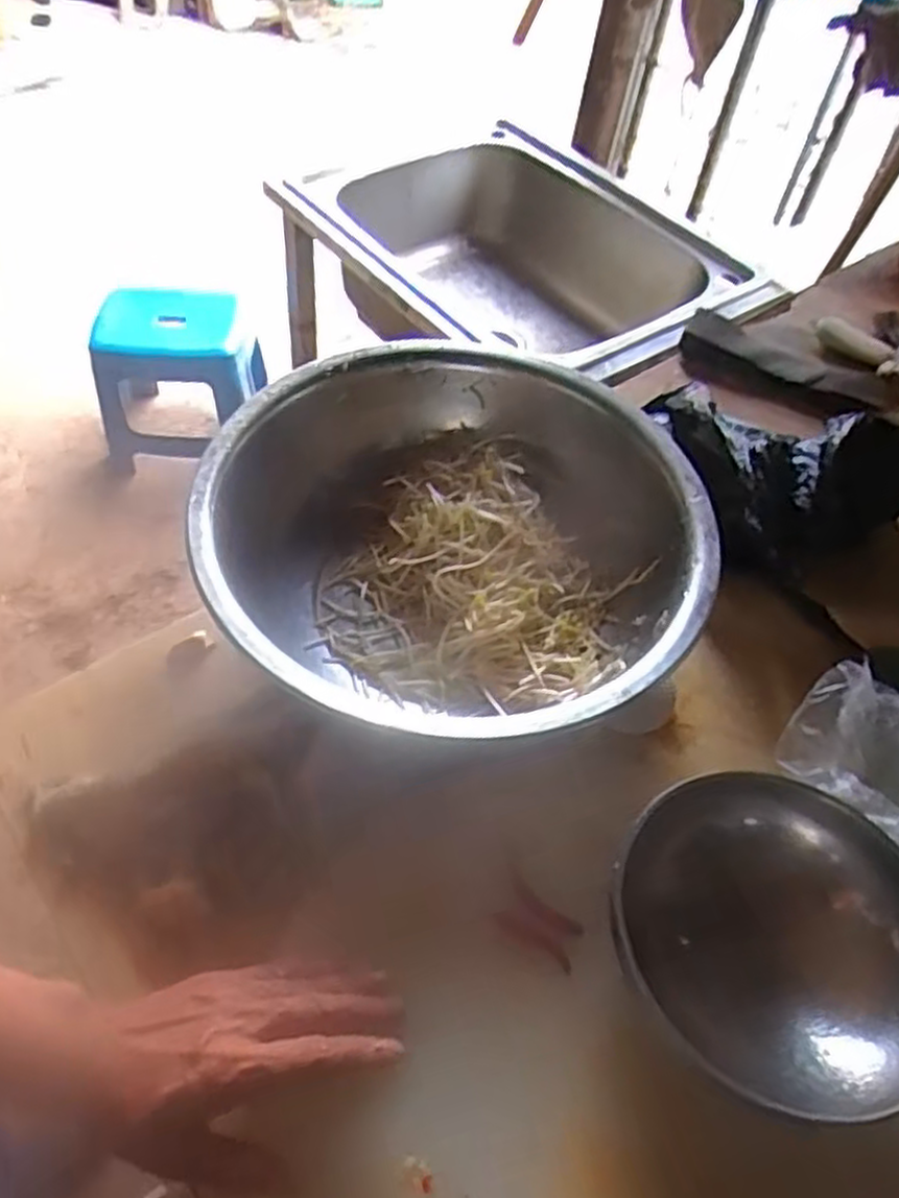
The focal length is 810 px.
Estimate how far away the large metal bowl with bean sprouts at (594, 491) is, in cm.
61.5
